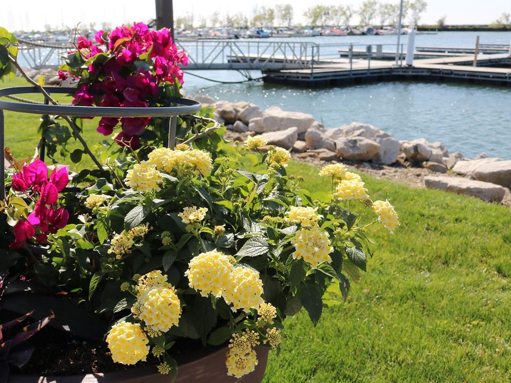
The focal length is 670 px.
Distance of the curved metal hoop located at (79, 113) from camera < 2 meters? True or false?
True

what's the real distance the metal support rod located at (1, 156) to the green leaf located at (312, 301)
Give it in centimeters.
56.0 centimeters

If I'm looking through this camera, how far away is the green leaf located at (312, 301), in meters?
1.006 meters

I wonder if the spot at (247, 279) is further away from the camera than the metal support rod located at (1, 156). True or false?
False

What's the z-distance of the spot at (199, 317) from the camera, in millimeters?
1002 millimeters

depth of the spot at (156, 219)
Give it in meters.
1.089 meters

